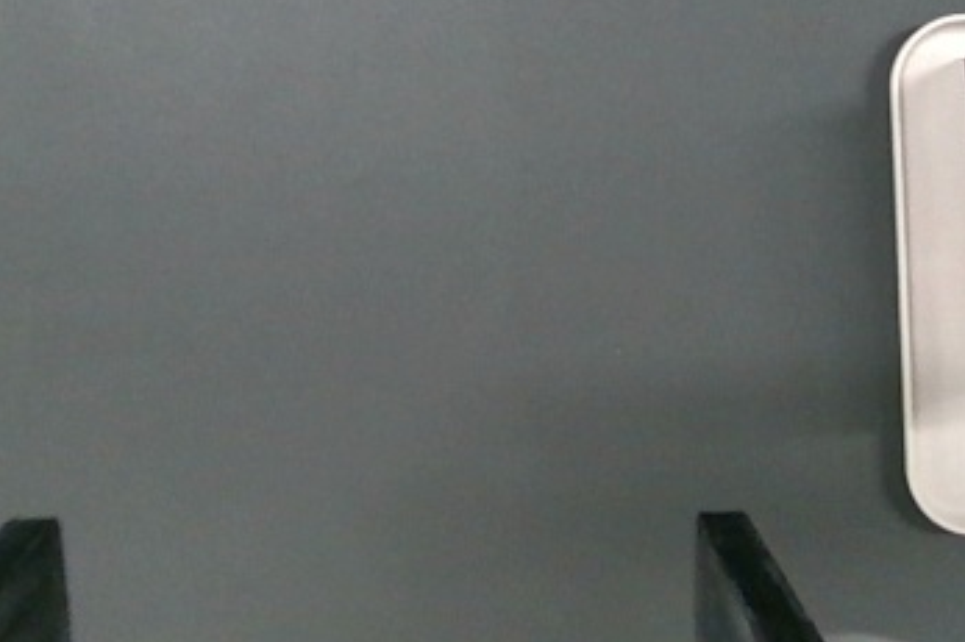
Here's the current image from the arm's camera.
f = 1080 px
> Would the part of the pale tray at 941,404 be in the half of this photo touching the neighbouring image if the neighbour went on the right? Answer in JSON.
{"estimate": "yes"}
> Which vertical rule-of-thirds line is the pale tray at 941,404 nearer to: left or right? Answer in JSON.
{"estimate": "right"}
